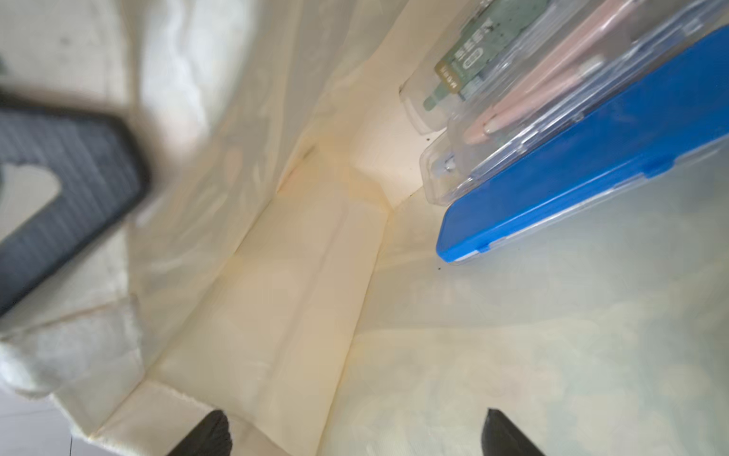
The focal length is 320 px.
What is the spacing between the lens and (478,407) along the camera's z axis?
17.2 centimetres

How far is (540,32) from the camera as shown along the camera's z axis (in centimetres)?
18.5

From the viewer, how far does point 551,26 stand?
181 millimetres

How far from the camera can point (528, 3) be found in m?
0.183

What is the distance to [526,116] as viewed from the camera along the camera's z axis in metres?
0.200

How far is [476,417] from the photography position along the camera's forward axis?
170 millimetres

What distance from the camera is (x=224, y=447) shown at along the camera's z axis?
8.7 centimetres

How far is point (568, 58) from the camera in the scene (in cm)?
17.6
